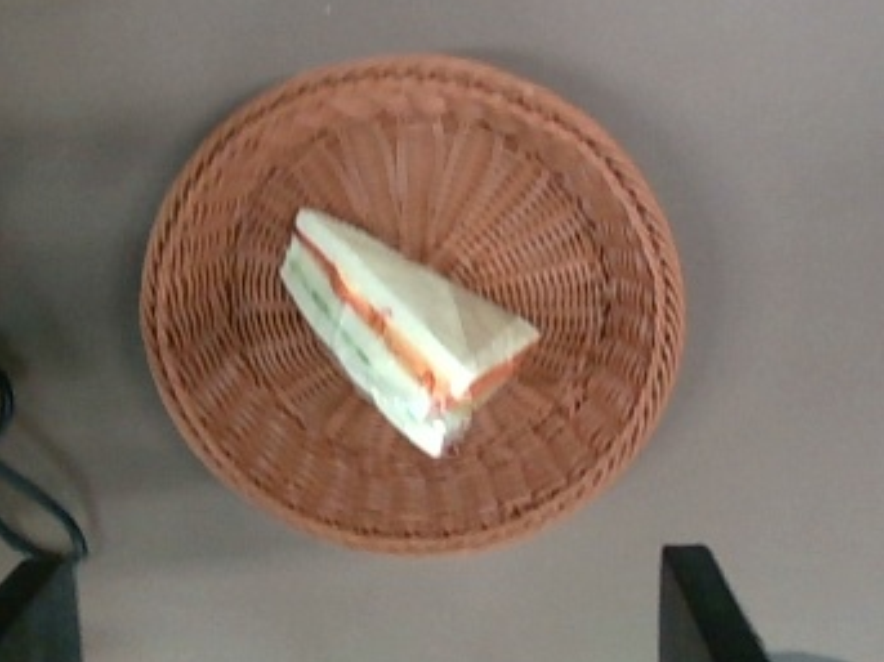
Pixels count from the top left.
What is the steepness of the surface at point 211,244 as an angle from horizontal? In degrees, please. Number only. 57
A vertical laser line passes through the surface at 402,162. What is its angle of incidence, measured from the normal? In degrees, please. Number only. 3
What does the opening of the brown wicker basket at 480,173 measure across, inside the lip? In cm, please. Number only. 27.3
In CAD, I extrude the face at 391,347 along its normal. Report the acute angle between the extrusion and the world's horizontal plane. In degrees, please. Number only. 46
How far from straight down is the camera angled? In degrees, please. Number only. 24
